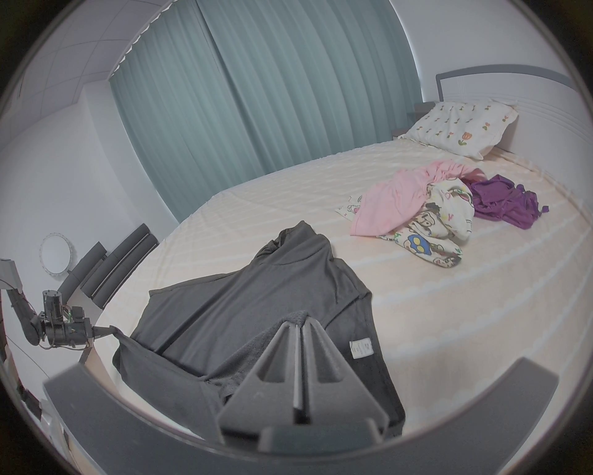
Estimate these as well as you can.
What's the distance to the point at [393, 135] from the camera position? about 117.2 centimetres
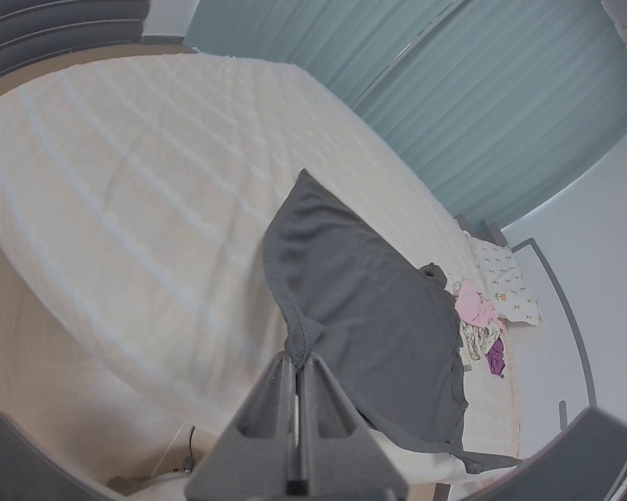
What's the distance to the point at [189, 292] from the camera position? about 19.2 centimetres
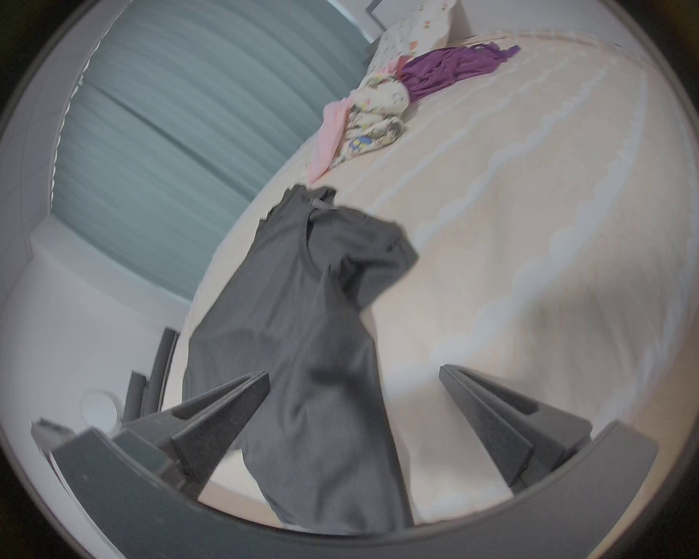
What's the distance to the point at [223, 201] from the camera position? about 140.9 centimetres
